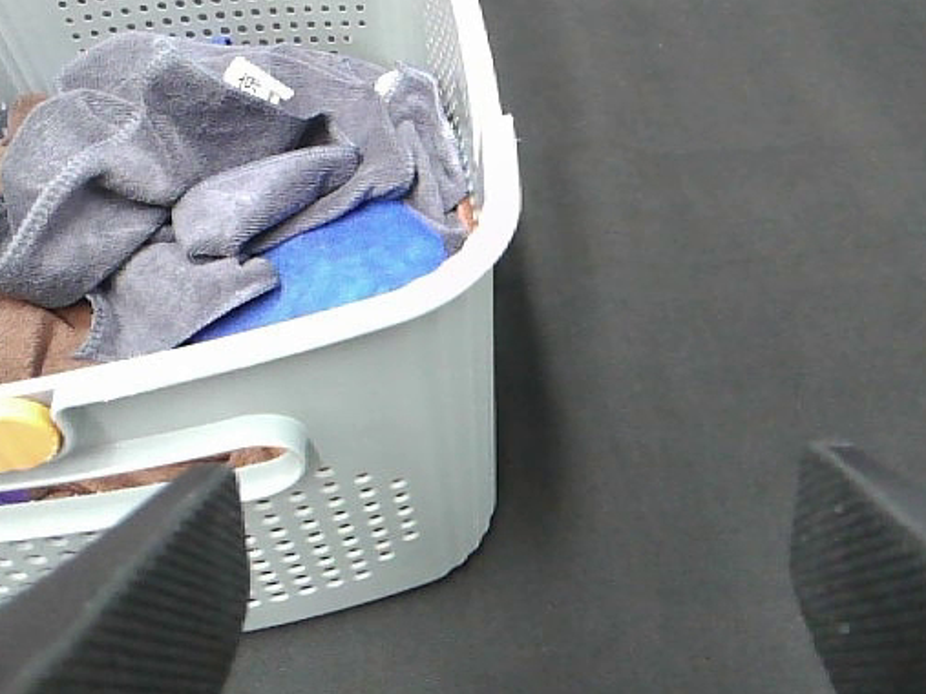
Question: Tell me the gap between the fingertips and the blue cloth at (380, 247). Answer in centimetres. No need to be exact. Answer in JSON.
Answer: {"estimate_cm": 30}

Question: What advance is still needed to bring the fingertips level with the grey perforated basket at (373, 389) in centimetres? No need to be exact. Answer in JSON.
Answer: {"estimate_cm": 12}

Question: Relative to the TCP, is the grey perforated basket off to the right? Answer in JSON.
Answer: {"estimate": false}

